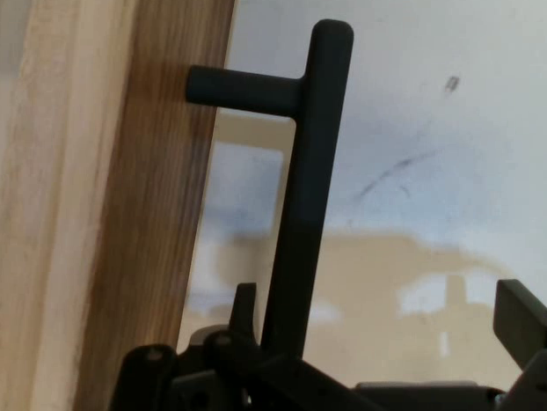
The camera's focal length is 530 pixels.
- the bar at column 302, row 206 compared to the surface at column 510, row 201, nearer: bar at column 302, row 206
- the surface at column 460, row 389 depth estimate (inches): 4.3
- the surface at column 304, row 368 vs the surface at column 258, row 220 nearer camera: surface at column 304, row 368
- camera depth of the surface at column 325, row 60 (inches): 6.5
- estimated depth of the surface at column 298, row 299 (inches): 6.6
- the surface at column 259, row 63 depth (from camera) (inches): 10.1
